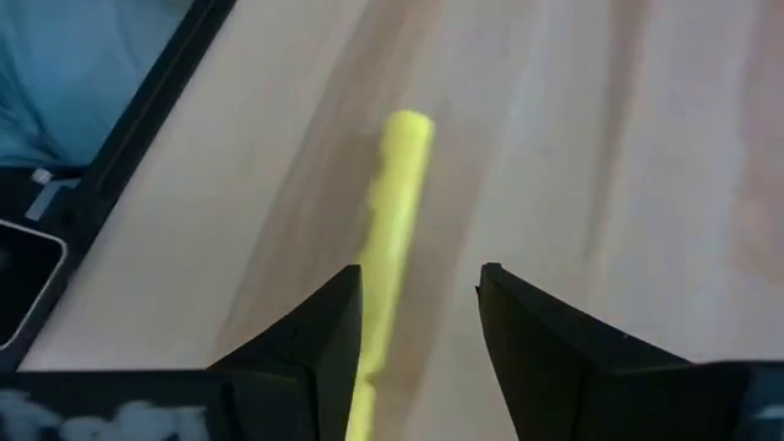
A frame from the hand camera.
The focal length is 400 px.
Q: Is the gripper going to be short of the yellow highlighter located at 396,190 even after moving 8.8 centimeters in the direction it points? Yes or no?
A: No.
